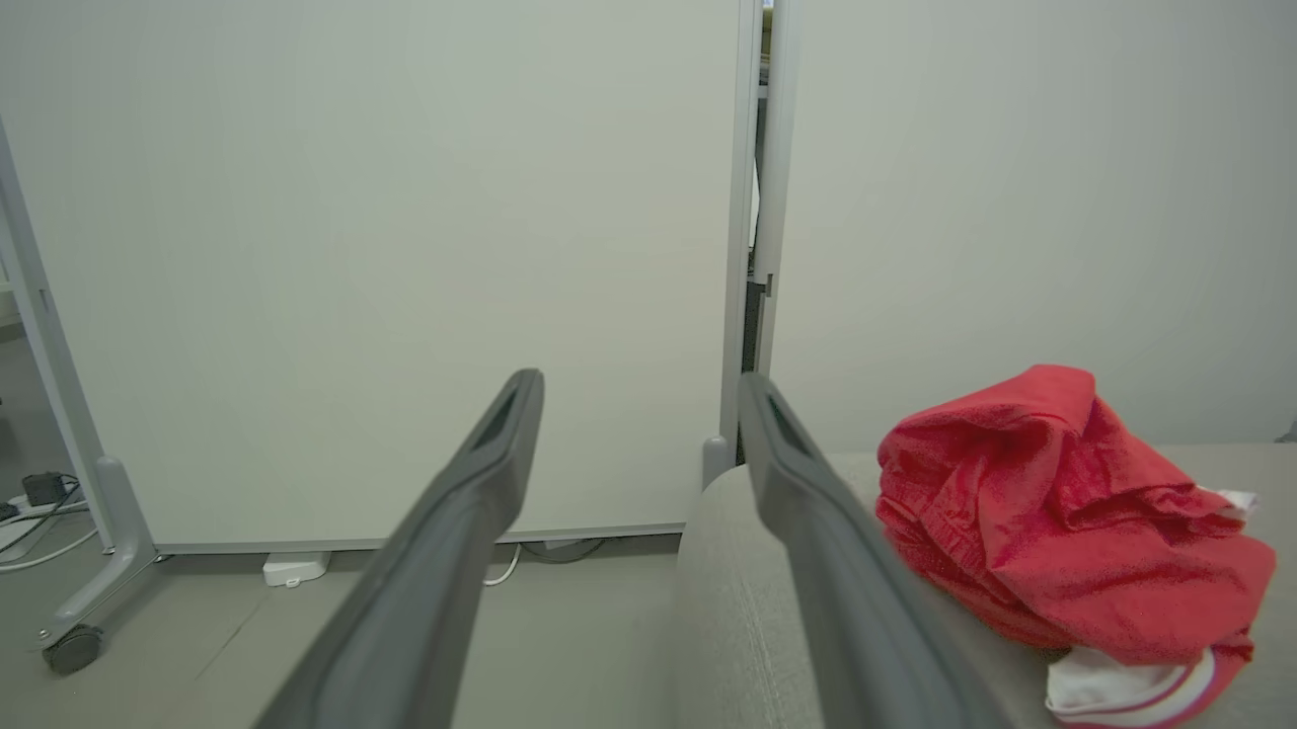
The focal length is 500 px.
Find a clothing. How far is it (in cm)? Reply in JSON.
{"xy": [1054, 516], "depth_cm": 23.8}
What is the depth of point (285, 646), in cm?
70.1
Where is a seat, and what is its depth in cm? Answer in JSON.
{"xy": [730, 608], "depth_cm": 36.3}
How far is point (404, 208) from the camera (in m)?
0.652
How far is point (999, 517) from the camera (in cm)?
24.3
